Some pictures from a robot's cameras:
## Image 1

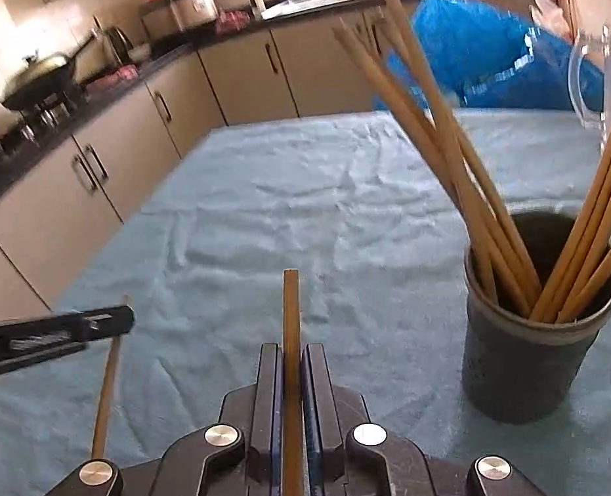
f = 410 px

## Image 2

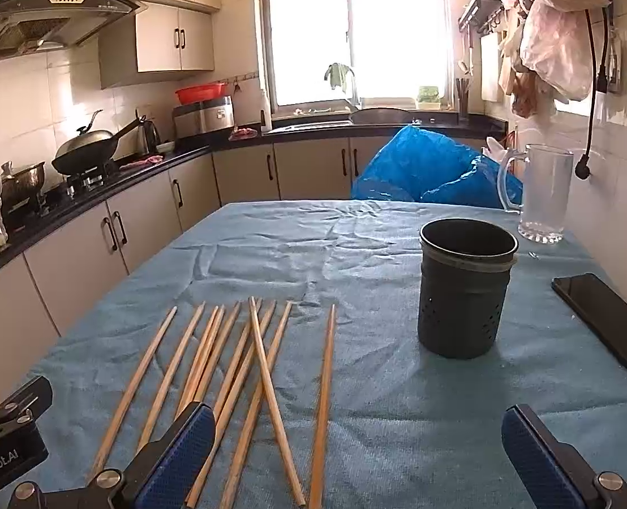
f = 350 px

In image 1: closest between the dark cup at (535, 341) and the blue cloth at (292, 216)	The dark cup.
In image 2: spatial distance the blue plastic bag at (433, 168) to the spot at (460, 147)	9.8 cm.
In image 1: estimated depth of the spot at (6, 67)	119.1 cm.
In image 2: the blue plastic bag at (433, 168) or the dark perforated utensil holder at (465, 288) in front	The dark perforated utensil holder.
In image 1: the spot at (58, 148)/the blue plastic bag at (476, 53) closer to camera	The blue plastic bag at (476, 53).
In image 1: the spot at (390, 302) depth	30.4 cm.
